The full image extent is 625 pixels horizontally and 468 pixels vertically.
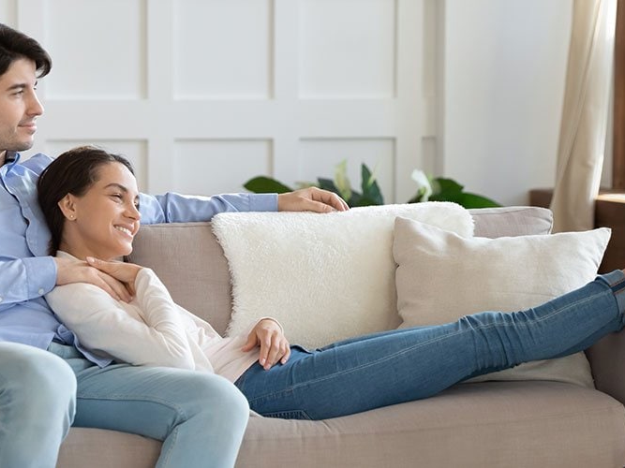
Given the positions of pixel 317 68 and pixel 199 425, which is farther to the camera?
pixel 317 68

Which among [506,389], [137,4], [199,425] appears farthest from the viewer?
[137,4]

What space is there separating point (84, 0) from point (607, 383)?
9.40 feet

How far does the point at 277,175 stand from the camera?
5.20 meters

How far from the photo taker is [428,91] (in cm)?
535

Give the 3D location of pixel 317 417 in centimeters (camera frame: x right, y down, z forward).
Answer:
(1, 34, 248)

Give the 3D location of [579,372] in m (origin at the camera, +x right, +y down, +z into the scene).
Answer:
(0.53, 0.28, 2.72)

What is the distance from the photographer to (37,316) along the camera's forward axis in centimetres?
245

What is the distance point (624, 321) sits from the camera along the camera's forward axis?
2.59 meters

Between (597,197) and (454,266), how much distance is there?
214 centimetres

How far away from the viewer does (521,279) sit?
2811mm

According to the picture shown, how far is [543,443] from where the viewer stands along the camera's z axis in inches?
99.2

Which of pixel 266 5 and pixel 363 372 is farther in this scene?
pixel 266 5

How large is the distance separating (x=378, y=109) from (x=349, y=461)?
3050mm

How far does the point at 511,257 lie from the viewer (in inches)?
112

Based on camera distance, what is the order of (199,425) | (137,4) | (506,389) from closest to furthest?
(199,425), (506,389), (137,4)

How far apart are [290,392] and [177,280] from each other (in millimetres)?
466

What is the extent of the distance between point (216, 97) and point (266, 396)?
2750 mm

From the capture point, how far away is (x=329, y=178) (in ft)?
17.5

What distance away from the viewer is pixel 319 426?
239cm

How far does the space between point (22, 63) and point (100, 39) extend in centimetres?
238

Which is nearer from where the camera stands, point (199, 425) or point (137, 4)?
point (199, 425)

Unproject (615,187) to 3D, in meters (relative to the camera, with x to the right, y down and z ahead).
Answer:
(1.13, -0.17, 5.14)
